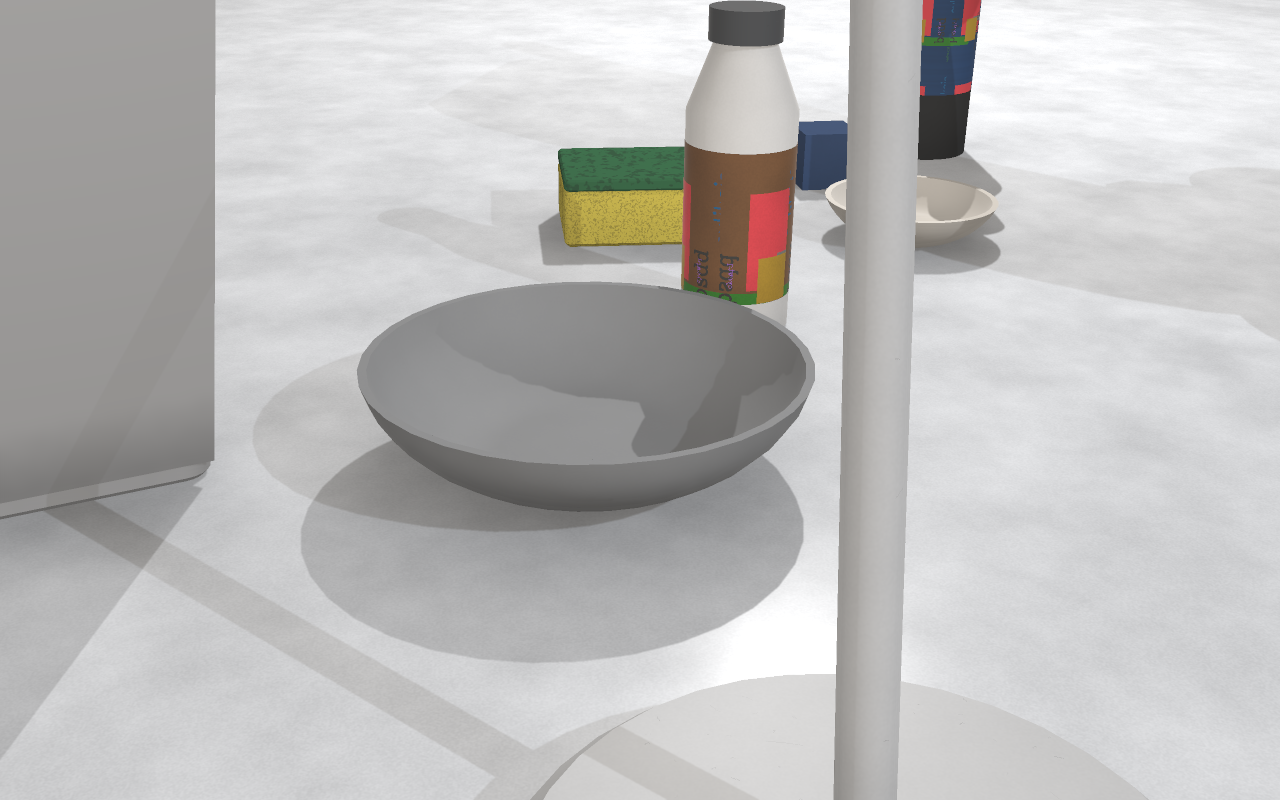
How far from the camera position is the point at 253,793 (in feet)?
0.992

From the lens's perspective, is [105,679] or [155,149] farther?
[105,679]

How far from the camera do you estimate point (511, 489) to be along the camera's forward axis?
38.5 centimetres

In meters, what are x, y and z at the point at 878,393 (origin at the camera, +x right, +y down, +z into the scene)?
(0.041, -0.001, 0.230)

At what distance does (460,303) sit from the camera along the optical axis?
1.600ft

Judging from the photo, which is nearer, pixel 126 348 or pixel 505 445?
pixel 126 348

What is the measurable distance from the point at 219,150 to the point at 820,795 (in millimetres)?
669

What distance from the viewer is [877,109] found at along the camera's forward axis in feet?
0.720

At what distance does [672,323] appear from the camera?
19.67 inches

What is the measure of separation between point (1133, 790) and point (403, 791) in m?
0.161

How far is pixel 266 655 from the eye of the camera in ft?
1.149

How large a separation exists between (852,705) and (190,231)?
0.210m

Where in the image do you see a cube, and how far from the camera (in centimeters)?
(821, 154), 75.1 centimeters

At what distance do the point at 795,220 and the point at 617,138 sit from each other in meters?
0.201

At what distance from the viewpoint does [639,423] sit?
470 millimetres

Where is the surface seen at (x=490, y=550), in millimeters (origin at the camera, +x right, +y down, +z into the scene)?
(-45, 46, 399)

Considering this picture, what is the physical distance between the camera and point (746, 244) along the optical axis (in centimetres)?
53.7

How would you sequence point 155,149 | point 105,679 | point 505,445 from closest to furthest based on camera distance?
point 155,149, point 105,679, point 505,445
